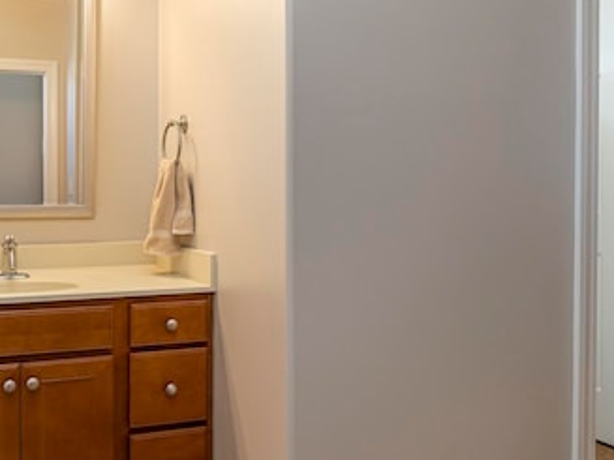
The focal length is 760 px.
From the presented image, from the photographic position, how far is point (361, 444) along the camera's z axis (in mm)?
1906

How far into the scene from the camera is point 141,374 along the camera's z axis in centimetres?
233

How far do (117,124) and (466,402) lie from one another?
5.58ft

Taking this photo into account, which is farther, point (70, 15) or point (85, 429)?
point (70, 15)

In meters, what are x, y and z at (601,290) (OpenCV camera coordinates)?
(1.34, 0.28, 3.50)

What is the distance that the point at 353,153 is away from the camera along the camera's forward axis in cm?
190

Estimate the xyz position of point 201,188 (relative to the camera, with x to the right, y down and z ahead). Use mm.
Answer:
(-352, -136, 2514)

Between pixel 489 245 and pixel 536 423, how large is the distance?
1.75 ft

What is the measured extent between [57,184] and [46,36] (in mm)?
545

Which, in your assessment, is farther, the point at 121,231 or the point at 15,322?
the point at 121,231

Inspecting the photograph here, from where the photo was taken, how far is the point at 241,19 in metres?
2.14

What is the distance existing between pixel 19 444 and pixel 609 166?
2.70m

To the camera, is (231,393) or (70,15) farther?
(70,15)

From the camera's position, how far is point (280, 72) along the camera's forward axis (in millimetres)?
1867

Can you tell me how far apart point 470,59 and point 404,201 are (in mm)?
432

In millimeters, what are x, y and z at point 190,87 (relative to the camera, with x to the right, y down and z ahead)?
(-401, -487, 2607)

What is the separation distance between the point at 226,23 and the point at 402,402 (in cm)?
121

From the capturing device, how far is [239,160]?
2167 millimetres

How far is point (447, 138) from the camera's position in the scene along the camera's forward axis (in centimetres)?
202

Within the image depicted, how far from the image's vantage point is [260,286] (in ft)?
6.67

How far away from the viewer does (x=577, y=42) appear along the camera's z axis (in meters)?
2.21

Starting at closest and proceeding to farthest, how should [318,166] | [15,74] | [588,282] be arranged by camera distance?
[318,166]
[588,282]
[15,74]

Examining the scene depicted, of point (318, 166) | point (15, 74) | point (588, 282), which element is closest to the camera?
point (318, 166)
